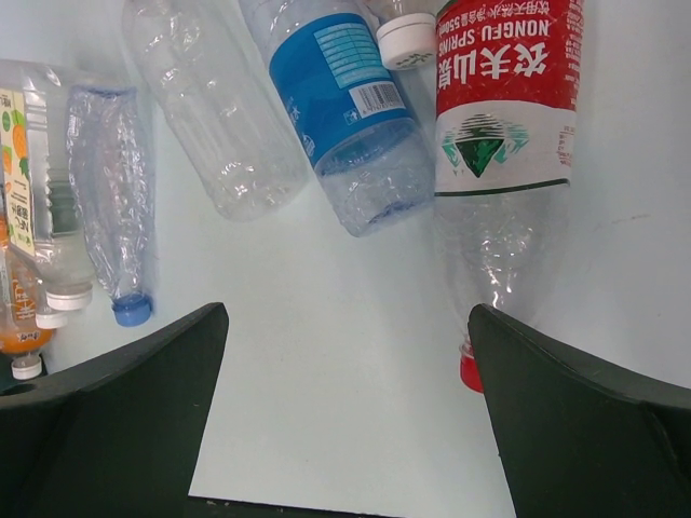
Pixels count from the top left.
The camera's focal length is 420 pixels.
Input: Quick one: depth of pixel x=558, y=442?
1: 8.5 cm
2: 2.9 cm
3: 5.0 cm
4: 14.5 cm
Output: 1
Input: Quick check: how far is pixel x=70, y=434 from pixel x=287, y=290?
1: 75.6 cm
2: 26.5 cm
3: 127.7 cm
4: 44.8 cm
Output: 2
Input: Checking: how far is pixel x=252, y=448 from my camera right now?
1: 13.2 cm
2: 27.2 cm
3: 39.1 cm
4: 19.0 cm
Output: 3
Input: How far apart, point to point, are pixel x=357, y=316 and pixel x=558, y=442?
1: 46.6 cm
2: 22.2 cm
Output: 2
